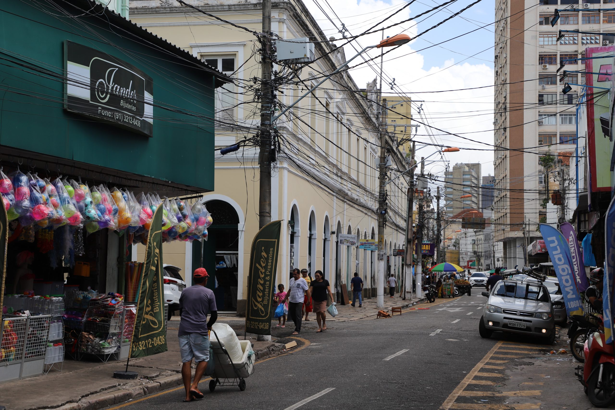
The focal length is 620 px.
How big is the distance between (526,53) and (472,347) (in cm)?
6321

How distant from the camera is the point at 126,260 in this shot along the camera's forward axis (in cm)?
1482

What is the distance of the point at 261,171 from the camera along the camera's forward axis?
16.3m

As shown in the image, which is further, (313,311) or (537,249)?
(537,249)

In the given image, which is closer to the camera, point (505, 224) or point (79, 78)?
point (79, 78)

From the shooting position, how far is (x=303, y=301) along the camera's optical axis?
1834 centimetres

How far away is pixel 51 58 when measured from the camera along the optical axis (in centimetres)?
1074

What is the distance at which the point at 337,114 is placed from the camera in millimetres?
31703

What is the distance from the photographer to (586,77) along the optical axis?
719 inches

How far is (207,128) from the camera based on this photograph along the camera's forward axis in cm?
1532

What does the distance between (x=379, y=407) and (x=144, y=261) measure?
4.55m

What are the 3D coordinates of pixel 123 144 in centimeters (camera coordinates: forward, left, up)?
(1250, 373, 123)

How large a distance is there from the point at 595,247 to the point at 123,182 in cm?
1765

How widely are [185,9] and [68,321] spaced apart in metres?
16.2

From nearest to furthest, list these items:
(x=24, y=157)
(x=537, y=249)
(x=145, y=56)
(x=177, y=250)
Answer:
(x=24, y=157)
(x=145, y=56)
(x=177, y=250)
(x=537, y=249)

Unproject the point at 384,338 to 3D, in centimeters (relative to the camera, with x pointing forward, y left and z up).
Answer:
(1655, -206, -359)

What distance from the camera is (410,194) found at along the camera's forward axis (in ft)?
133

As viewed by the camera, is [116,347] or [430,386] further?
[116,347]

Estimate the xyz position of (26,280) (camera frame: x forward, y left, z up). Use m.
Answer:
(11.71, 5.34, -1.43)

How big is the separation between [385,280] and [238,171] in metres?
31.4

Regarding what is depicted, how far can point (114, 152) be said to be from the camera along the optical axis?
481 inches

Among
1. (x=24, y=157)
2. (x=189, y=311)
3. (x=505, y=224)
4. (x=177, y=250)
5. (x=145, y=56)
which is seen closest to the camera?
(x=189, y=311)

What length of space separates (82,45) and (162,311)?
16.8 feet
